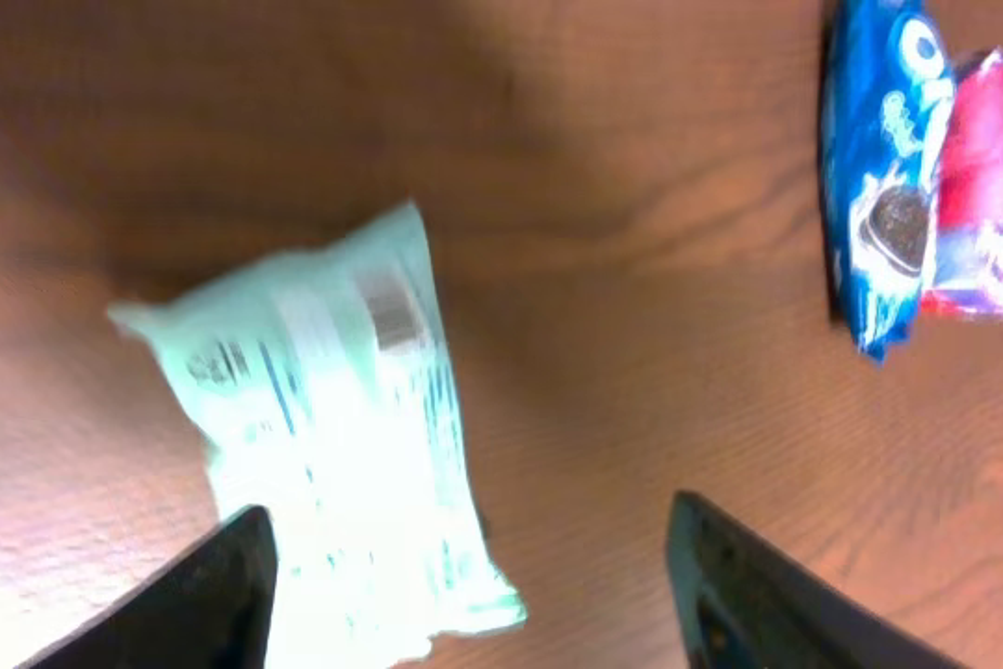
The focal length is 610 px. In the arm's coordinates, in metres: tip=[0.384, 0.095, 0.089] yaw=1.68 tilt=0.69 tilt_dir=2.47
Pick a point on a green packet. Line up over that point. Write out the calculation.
Green packet: pixel (383, 591)
Going straight down, the gripper lands at: (296, 462)
Gap right in the image ≈ 0.030 m
Gap up in the image ≈ -0.045 m
Image right, in the arm's axes = (cos(yaw), sin(yaw)) = (cos(1.68), sin(1.68)) = (-0.109, 0.994)
Image up, in the arm's axes = (-sin(yaw), cos(yaw)) = (-0.994, -0.109)
Move = gap right × image right + gap up × image up = 0.030 × (-0.109, 0.994) + (-0.045) × (-0.994, -0.109) = (0.041, 0.035) m
Goal = tip + move = (0.384, 0.095) + (0.041, 0.035) = (0.425, 0.130) m
Distance to move = √(0.041² + 0.035²) = 0.054 m
Lined up already (within 0.02 m)? 0.054 ≥ 0.02, so no
